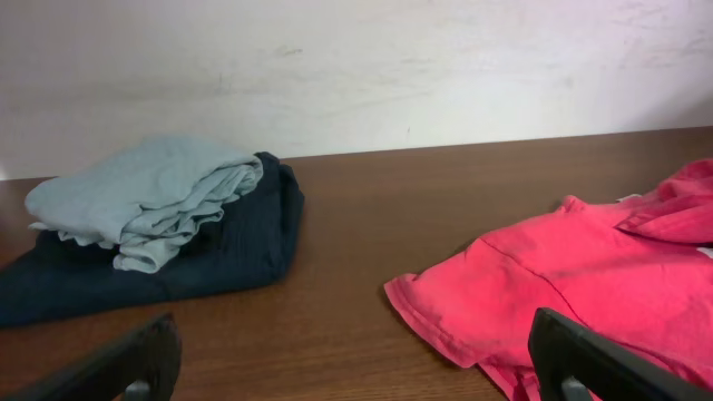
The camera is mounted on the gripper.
Query: Compute the norm of the vector from point <177, 110> to point <184, 149>. (Unit: metres) No need to be exact. Return JSON.
Result: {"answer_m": 0.18}
Query: Compute the norm of the vector from point <426, 18> to point <528, 254>. (Unit: metres) No need to be exact. Return JSON.
Result: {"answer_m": 0.37}
Query: Compute the norm of the vector from point <501, 70> to point <97, 201>. (Unit: metres) No need to be exact. Return JSON.
Result: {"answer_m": 0.57}
Query: Tell me the distance from the viewpoint to point <177, 110>. (Unit: metres) No need to be exact. Return JSON.
Result: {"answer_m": 0.56}
Query: Can you see whether point <528, 254> or point <501, 70> is farther from the camera? Return JSON.
Result: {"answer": "point <501, 70>"}
Query: If I'm looking through this camera, how far away is point <613, 219>? (Unit: metres) No need to be exact. Return JSON.
Result: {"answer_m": 0.38}
